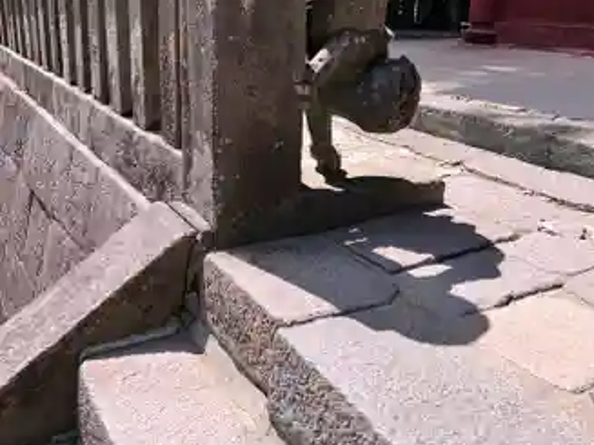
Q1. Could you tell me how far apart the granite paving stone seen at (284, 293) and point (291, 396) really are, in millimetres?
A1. That's roughly 257 millimetres.

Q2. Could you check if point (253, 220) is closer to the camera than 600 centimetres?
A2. Yes.

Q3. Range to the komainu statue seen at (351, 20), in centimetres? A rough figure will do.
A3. Looks like 260 centimetres.

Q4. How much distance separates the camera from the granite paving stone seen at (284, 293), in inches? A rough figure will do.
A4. Roughly 90 inches.

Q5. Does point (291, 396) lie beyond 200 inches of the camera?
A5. No.

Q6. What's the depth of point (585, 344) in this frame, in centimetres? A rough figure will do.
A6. I'd estimate 217 centimetres.

